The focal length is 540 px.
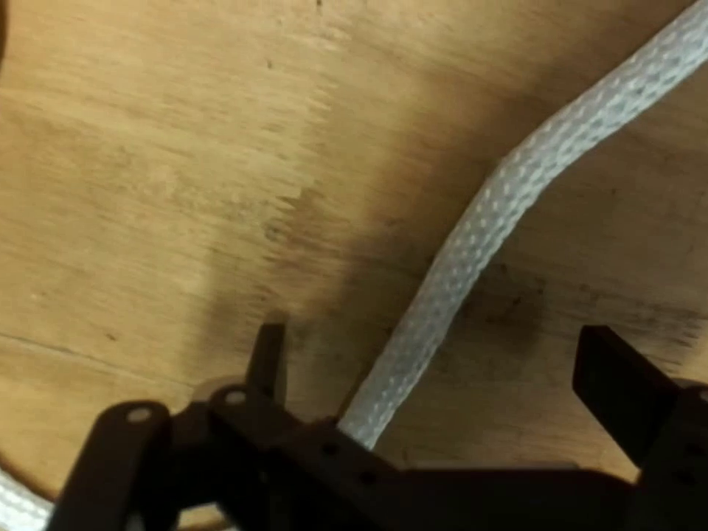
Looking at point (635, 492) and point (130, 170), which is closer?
point (635, 492)

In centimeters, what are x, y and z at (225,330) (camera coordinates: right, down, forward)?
(-4.1, 2.1, 17.1)

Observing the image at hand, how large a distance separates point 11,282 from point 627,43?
19.1 cm

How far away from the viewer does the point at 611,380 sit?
0.143 m

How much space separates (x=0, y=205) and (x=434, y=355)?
0.460 ft

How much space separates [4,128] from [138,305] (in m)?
0.063

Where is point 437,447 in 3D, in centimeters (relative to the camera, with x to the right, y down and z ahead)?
(2.8, 6.2, 18.5)

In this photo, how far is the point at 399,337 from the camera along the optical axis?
0.163 metres

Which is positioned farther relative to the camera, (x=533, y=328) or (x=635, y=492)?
(x=533, y=328)

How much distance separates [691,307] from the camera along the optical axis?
0.170 metres

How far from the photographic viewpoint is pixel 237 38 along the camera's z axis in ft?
0.475

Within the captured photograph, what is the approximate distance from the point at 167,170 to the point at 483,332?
0.353 ft

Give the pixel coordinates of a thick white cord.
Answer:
(469, 258)

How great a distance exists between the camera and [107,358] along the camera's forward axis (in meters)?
0.174

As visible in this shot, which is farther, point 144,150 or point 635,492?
point 144,150

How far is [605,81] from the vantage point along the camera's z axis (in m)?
0.146

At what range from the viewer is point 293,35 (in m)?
0.145

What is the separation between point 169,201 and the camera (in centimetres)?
15.8
